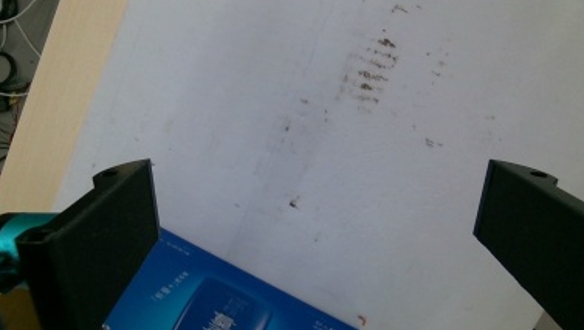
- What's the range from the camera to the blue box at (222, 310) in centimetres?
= 26.5
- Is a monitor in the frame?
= No.
